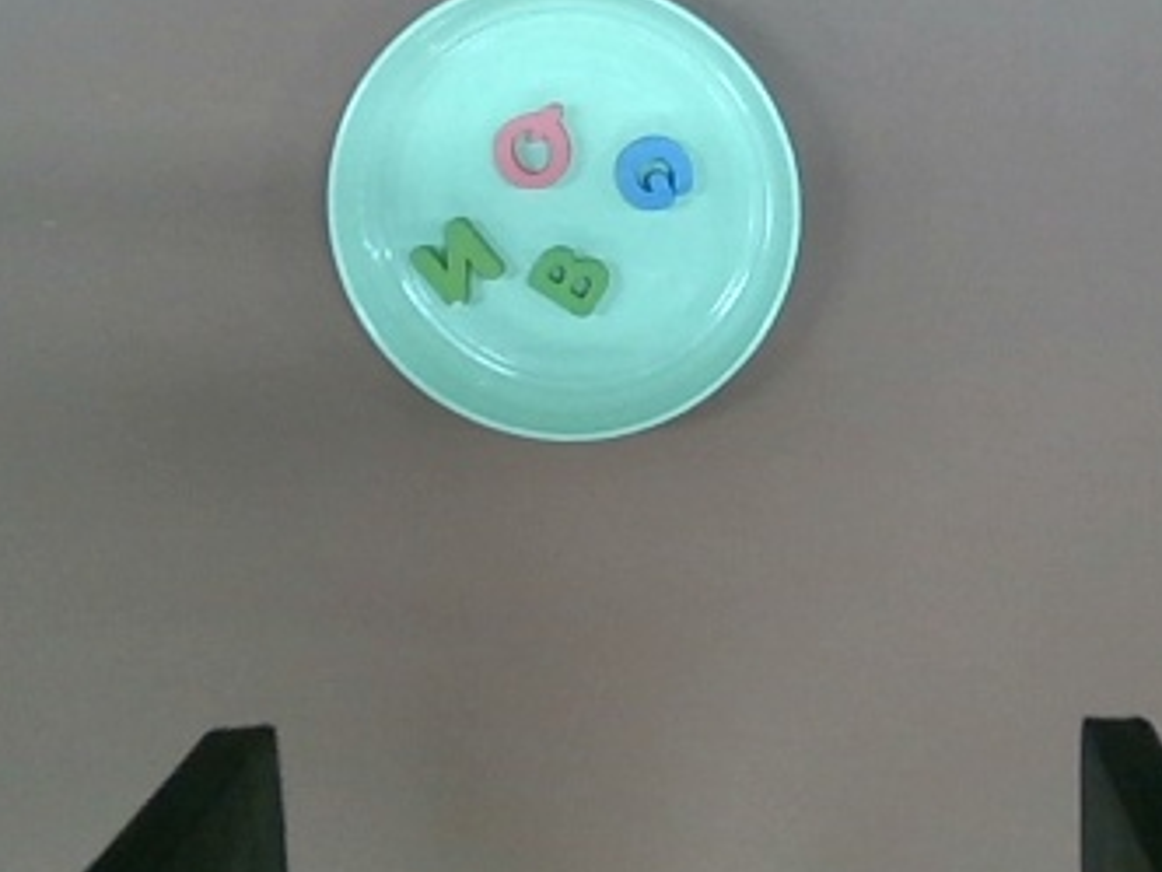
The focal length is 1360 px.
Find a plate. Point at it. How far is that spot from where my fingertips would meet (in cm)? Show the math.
Where the fingertips would meet: pixel (681, 744), depth ~ 16.4 cm
Plate: pixel (565, 183), depth ~ 58.7 cm
Ahead = object depth - fingertip depth = 58.7 - 16.4 = 42.3 cm
Right of the fingertips ~ -7.8 cm
Down from the fingertips ~ -8.9 cm
Total distance = sqrt(ahead**2 + right**2 + down**2) = sqrt(42.3**2 + (-7.8)**2 + (-8.9)**2) = 43.9 cm
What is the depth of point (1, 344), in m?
0.60
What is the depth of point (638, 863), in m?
0.65
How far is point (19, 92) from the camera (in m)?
0.58
